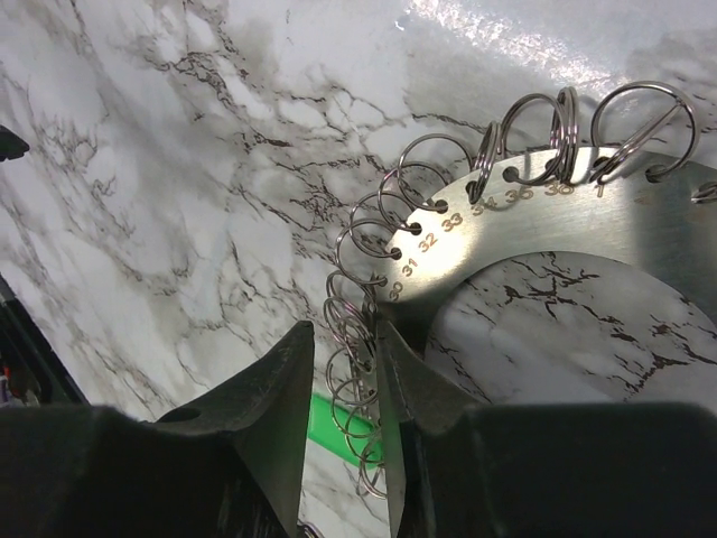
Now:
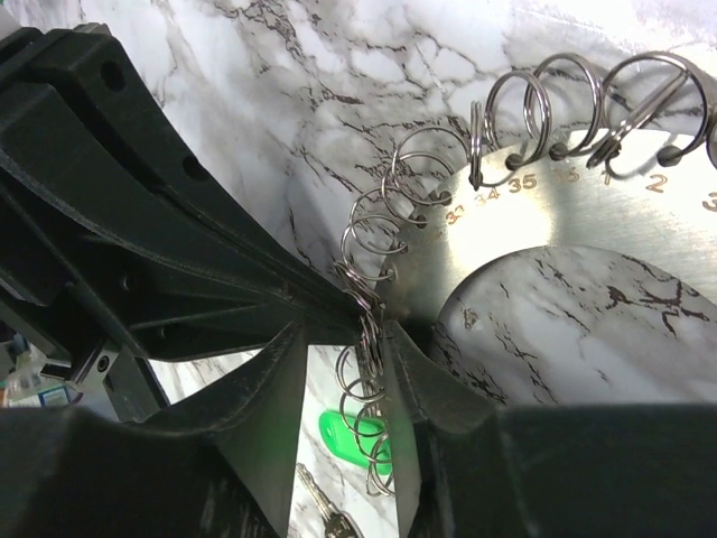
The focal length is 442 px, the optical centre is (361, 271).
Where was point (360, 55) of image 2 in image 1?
[286, 105]
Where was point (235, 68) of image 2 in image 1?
[170, 116]
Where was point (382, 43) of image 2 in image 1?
[304, 94]
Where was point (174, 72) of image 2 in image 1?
[105, 119]
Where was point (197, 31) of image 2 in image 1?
[129, 82]
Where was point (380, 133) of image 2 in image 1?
[309, 171]
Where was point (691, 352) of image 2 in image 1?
[569, 331]
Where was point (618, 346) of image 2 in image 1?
[518, 333]
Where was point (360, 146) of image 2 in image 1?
[292, 182]
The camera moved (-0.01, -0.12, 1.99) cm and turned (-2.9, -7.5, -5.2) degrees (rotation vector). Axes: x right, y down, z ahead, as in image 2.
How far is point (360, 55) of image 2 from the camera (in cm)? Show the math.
Same point in image 1: (286, 105)
Lens distortion: small
Without the rotation = (286, 105) rotated by (2.9, 7.5, 5.2) degrees = (360, 77)
Parallax in y = 77 - 55 = 22 px
Pixels from centre = 77 - 271 = -194 px
Depth = (focal length × move down - pixels from centre × move ahead) / parallax = (442 × (-0.12) - (-194) × 1.99) / 22 = (-53.04 - (-386.06)) / 22 = 333.02 / 22 = 15.1 cm
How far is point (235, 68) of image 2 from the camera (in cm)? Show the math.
Same point in image 1: (170, 116)
Lens distortion: small
Without the rotation = (170, 116) rotated by (2.9, 7.5, 5.2) degrees = (247, 84)
Parallax in y = 84 - 68 = 16 px
Pixels from centre = 84 - 271 = -187 px
Depth = (focal length × move down - pixels from centre × move ahead) / parallax = (442 × (-0.12) - (-187) × 1.99) / 16 = (-53.04 - (-372.13)) / 16 = 319.09 / 16 = 19.9 cm
